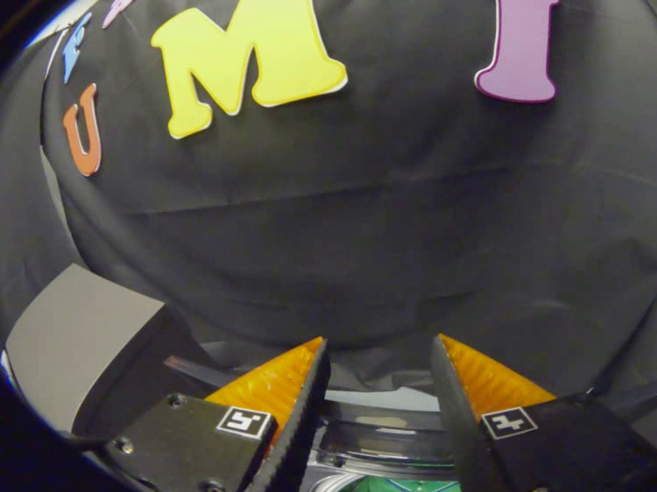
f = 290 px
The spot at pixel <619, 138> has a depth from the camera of 23.7 cm.
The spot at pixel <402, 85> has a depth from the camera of 32.8 cm.
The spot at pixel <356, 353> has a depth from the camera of 84.3 cm.
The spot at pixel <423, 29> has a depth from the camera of 26.0 cm.
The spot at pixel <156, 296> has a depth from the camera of 90.7 cm.
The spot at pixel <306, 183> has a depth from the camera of 47.9 cm.
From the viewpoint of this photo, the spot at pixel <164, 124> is 45.8 cm away.
